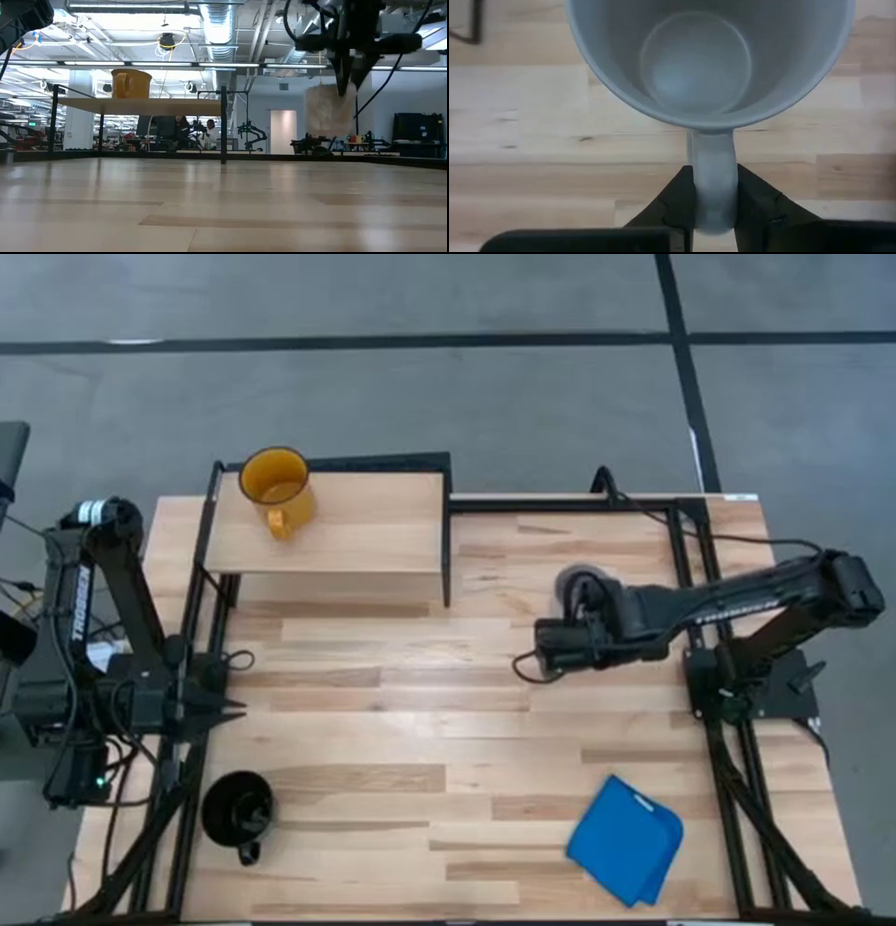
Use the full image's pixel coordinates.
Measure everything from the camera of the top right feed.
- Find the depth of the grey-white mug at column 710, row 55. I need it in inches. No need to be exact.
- Looks like 6in.
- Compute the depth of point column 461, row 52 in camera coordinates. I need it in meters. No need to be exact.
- Looks like 0.26m.
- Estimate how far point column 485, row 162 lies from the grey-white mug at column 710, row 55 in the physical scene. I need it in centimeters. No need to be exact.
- About 24cm, straight-line.
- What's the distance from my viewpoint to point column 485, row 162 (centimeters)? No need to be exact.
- It's about 25cm away.
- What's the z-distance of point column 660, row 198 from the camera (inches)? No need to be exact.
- It's about 3in away.
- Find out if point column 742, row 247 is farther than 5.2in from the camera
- no
